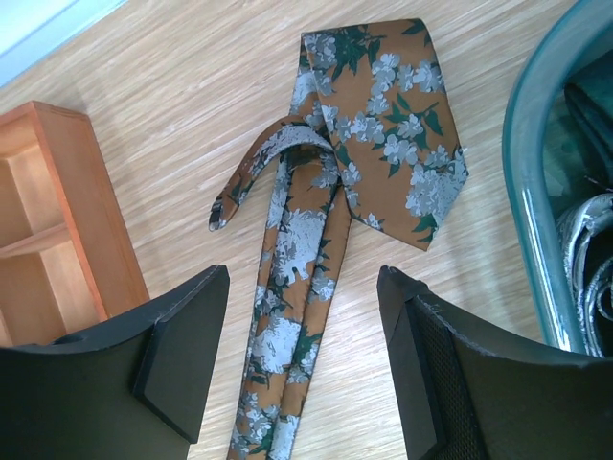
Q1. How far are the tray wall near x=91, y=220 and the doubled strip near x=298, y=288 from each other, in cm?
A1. Approx. 15.8 centimeters.

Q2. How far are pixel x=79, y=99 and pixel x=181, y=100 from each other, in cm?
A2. Approx. 9.0 centimeters.

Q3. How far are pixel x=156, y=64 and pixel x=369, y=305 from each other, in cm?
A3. Approx. 23.7 centimeters.

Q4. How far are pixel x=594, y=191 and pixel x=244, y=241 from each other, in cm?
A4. Approx. 22.9 centimeters.

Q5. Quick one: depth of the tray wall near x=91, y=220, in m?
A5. Approx. 0.269 meters.

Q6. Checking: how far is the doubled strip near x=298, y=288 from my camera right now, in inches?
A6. Approx. 10.0 inches.

